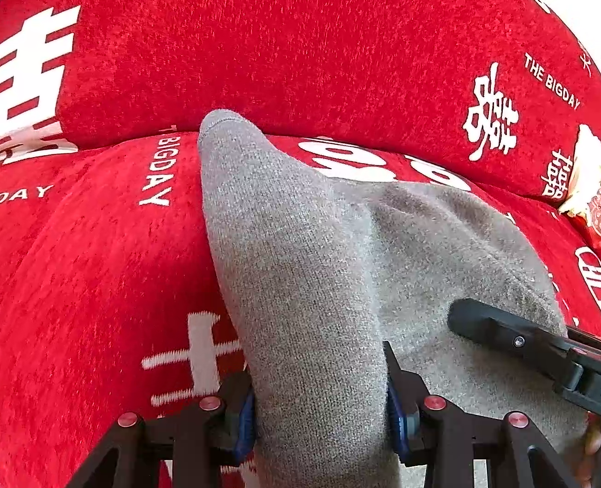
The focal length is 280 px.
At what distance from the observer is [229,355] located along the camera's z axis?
166 millimetres

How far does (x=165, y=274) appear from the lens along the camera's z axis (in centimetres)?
20.0

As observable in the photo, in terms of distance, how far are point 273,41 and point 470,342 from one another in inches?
15.31

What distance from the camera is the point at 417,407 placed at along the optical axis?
7.0 cm

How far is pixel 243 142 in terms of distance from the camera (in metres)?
0.155

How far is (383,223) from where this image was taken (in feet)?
0.552

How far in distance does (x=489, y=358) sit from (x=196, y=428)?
0.149m

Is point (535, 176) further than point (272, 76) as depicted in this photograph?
Yes

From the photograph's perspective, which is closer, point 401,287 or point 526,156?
point 401,287

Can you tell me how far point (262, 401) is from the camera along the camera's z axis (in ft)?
0.266

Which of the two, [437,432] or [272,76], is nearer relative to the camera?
[437,432]

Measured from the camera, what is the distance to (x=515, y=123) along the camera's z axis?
450 millimetres

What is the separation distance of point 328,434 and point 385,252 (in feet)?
0.349

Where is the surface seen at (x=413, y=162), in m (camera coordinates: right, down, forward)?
(0.199, -0.151, 0.469)

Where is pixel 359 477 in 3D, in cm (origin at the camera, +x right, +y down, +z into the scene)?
(1.7, 7.1, 6.4)

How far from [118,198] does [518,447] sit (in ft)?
1.153

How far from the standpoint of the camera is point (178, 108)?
0.350 metres

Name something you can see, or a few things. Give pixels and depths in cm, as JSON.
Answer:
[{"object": "red sofa cushion", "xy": [89, 273], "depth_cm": 18.8}, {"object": "grey knitted garment", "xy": [316, 273], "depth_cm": 10.0}]
